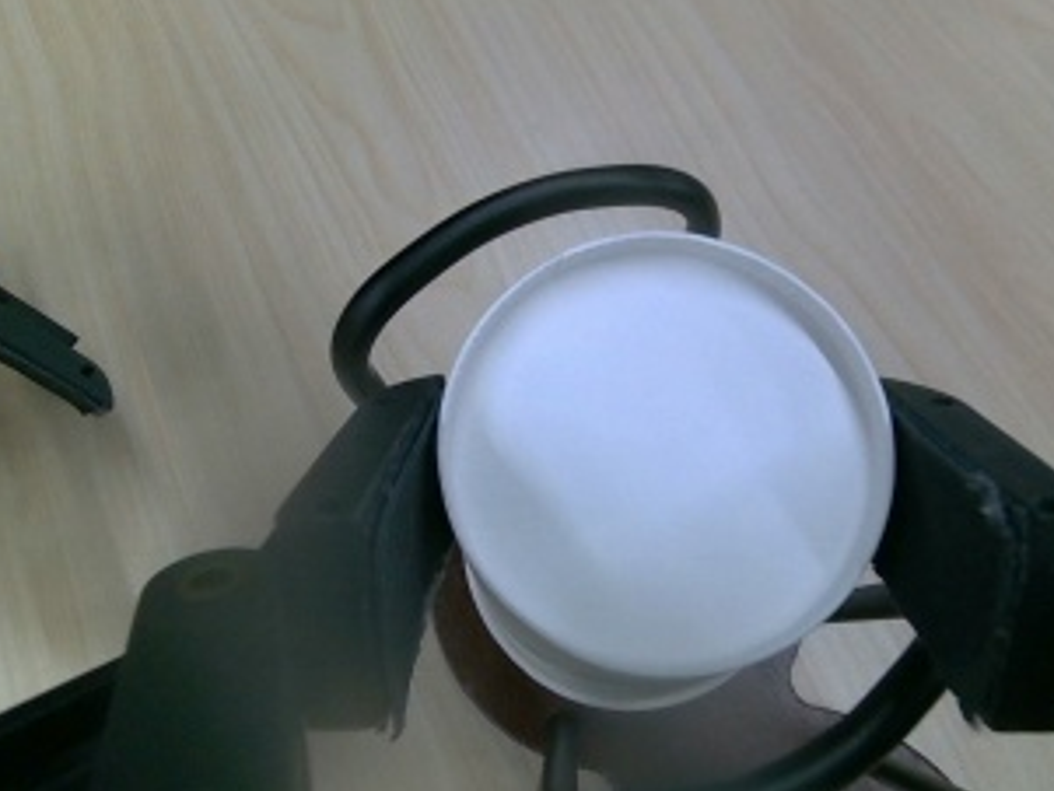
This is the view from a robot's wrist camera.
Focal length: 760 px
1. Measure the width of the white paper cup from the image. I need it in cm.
4.9 cm.
